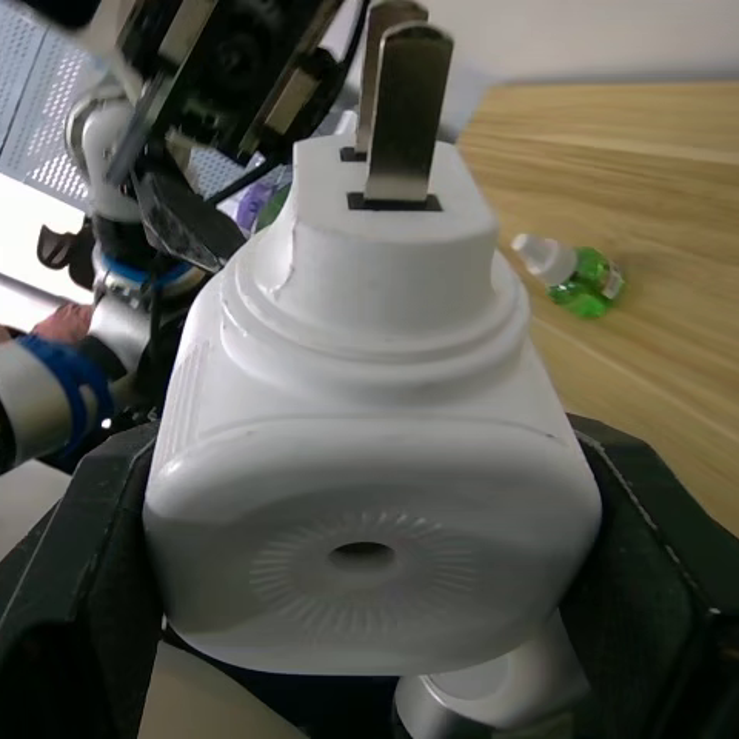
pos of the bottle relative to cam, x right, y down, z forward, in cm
(20.5, -6.4, 43.0)
